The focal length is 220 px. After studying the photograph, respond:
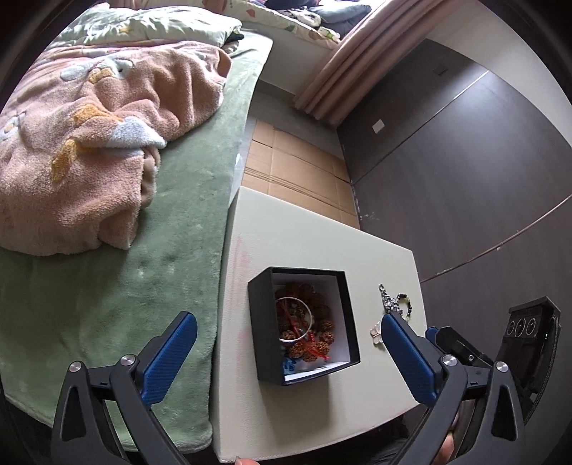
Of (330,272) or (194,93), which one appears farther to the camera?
(194,93)

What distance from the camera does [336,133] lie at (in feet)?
5.24

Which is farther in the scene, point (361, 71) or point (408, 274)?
point (361, 71)

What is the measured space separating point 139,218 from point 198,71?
283 millimetres

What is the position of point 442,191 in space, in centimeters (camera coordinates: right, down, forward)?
(65.2, -24.2, 74.2)

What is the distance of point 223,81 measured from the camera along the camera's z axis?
0.35 meters

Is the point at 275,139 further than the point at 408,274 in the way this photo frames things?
Yes

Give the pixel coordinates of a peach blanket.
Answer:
[82, 150]

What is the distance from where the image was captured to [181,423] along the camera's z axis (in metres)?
0.14

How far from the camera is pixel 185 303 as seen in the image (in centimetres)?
20.5

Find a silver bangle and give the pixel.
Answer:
[295,318]

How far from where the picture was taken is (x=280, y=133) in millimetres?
1203

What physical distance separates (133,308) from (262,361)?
0.464 ft

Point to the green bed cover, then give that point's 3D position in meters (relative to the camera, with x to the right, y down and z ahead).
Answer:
(186,222), at (-0.121, -0.032, 0.241)

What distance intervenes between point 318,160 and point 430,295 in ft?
3.21

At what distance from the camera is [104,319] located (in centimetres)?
15.0

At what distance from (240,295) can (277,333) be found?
0.07 meters

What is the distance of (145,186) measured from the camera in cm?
20.0

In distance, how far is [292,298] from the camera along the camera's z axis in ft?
0.78

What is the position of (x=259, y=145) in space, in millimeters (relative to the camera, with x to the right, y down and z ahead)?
(-149, -541, 1057)
